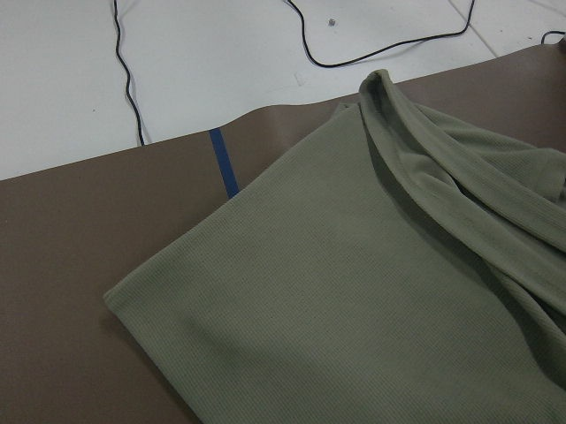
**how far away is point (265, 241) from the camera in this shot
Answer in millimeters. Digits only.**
315

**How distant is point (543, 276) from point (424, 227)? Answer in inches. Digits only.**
3.5

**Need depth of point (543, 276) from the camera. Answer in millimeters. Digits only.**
300

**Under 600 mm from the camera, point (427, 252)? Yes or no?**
Yes.

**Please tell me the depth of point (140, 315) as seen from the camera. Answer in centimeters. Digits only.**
29.1

